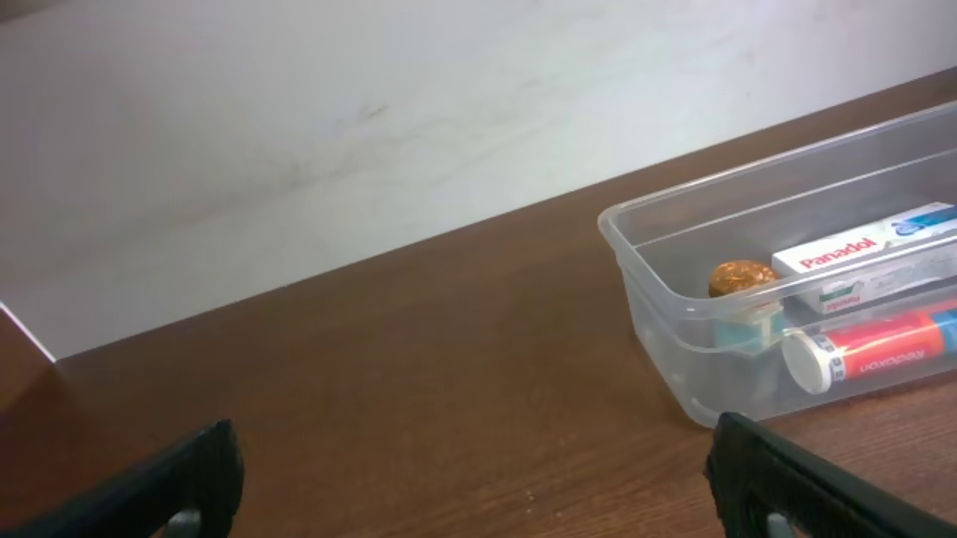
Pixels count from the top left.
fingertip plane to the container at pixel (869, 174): 26.9 cm
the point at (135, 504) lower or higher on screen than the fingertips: lower
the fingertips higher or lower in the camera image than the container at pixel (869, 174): lower
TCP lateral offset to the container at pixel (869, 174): right by 27.8 cm
